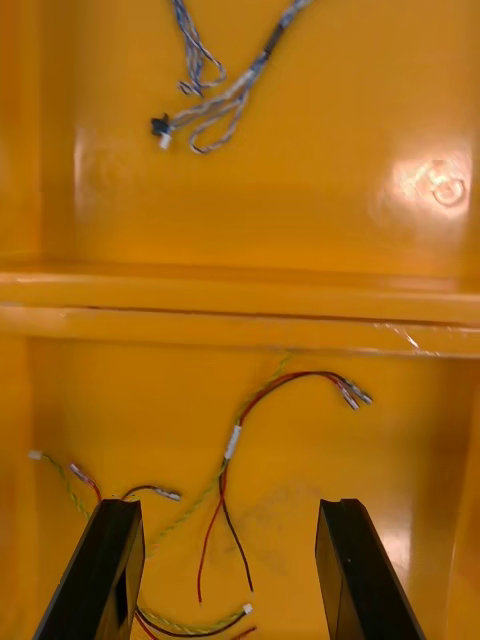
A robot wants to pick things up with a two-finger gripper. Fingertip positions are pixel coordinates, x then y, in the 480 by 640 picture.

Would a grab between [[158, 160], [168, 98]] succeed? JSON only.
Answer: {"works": false, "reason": "slips"}

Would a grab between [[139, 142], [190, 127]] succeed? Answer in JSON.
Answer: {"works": true}

